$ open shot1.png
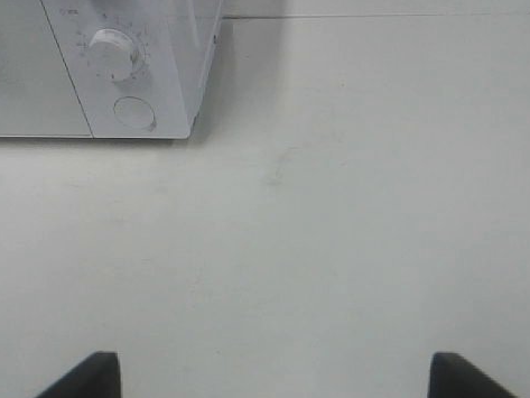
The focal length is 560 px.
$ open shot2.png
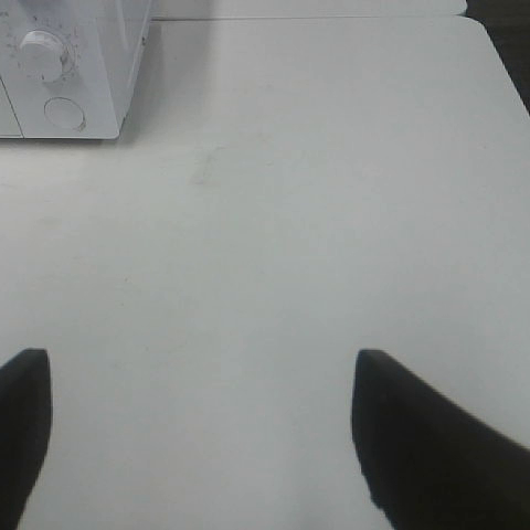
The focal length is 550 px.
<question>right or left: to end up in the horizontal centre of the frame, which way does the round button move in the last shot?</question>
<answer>Right.</answer>
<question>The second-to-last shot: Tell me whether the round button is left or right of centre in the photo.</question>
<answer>Left.</answer>
